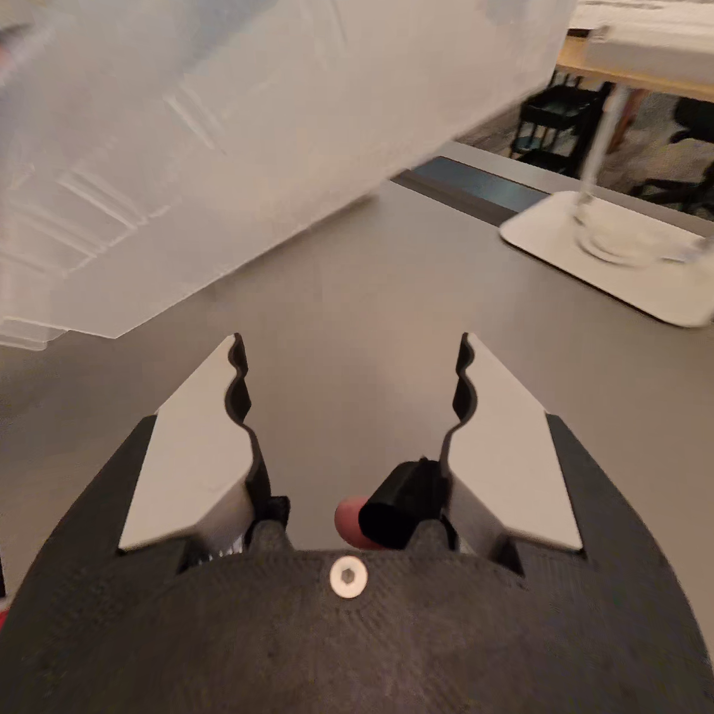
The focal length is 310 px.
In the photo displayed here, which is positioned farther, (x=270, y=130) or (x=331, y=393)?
(x=331, y=393)

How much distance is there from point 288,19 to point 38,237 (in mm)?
115

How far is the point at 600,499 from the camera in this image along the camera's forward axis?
66mm

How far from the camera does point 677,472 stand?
0.23m

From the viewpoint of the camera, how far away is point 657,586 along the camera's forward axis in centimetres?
5.3

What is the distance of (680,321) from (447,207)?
293 mm

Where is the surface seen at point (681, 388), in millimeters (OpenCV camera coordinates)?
(270, 27, 265)

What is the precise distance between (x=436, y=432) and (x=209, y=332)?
0.25 meters

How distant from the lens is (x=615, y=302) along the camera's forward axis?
32.6cm

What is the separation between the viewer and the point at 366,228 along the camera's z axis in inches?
17.06

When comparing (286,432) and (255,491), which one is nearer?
(255,491)

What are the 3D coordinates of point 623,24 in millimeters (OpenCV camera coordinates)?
(211, -264, 256)

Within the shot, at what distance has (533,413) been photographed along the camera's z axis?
88 mm

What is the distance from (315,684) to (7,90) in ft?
0.47

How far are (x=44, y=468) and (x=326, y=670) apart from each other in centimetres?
33.5

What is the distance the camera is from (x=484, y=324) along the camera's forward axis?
319 mm

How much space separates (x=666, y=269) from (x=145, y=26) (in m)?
0.47

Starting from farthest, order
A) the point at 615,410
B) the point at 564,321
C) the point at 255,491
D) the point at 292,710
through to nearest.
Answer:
the point at 564,321
the point at 615,410
the point at 255,491
the point at 292,710

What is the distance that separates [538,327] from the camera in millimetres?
313

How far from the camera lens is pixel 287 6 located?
0.282 ft

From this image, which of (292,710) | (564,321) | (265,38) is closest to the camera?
(292,710)

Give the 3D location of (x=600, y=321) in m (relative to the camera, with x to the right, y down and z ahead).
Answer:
(0.239, -0.035, 0.313)

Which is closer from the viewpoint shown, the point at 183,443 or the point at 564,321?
the point at 183,443
